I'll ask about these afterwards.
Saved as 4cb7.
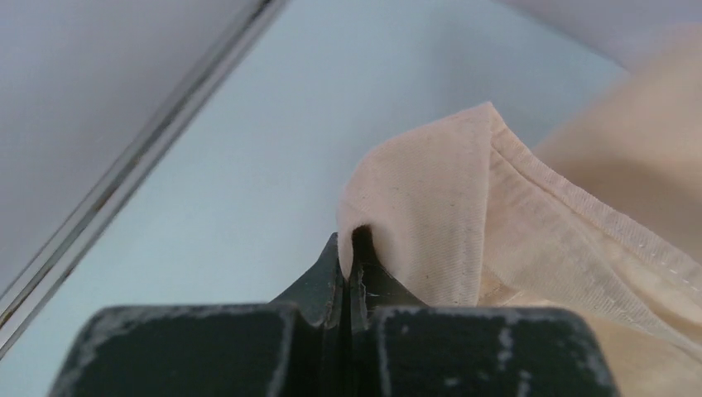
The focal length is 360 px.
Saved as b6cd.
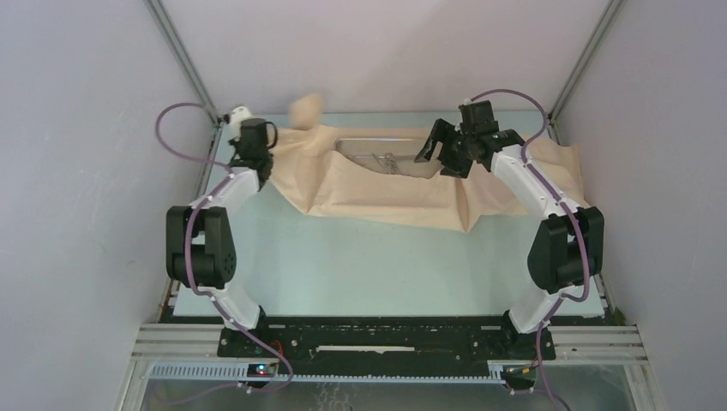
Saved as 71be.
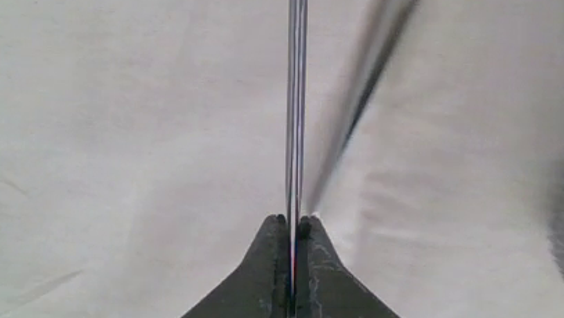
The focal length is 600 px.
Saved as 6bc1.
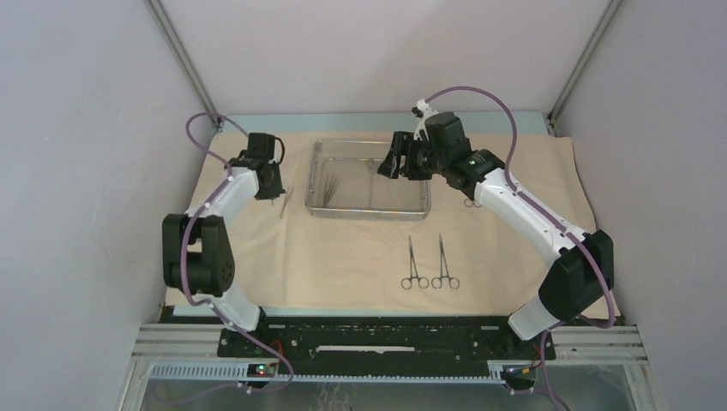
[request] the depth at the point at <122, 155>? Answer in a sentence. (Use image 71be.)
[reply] From the look of it, the point at <122, 155> is 0.226 metres from the camera.
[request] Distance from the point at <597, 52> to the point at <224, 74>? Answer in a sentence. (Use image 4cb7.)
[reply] Going straight from the point at <224, 74> to the point at <597, 52> covers 0.342 metres.
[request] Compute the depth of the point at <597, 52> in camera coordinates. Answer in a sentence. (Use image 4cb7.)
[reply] Relative to the camera, the point at <597, 52> sits at a depth of 0.325 metres.
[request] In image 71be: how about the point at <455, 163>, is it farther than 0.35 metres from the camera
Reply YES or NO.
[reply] NO
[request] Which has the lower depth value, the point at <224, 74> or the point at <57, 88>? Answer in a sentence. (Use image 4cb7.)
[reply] When the point at <224, 74> and the point at <57, 88> are compared by distance to the camera, the closer is the point at <57, 88>.
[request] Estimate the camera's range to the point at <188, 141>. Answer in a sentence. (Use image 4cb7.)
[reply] From where the picture was taken, the point at <188, 141> is about 0.304 metres away.
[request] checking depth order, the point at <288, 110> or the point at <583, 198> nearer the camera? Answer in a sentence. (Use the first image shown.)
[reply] Depth-wise, of the point at <288, 110> and the point at <583, 198>, the nearer is the point at <583, 198>.
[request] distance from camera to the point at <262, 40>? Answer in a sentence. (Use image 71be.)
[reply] The point at <262, 40> lies at roughly 0.208 metres from the camera.
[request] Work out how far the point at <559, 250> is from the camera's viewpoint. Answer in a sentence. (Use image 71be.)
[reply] The point at <559, 250> lies at roughly 0.213 metres from the camera.
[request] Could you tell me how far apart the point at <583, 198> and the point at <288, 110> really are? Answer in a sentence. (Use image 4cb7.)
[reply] The distance from the point at <583, 198> to the point at <288, 110> is 0.231 metres.
